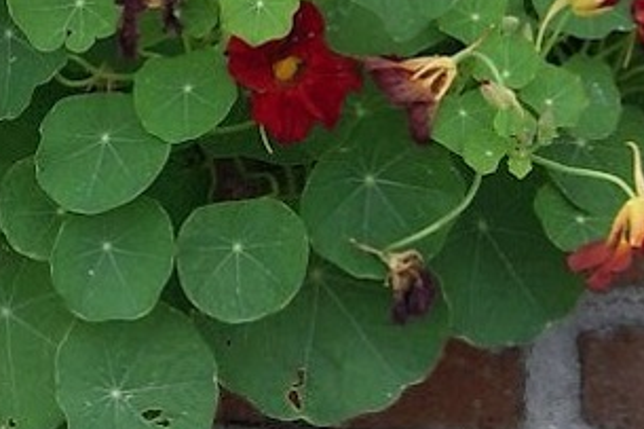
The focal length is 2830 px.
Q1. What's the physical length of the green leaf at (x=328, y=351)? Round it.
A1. About 9 cm.

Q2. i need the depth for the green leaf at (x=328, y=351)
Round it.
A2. About 117 cm.

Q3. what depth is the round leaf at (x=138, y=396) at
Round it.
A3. About 115 cm.

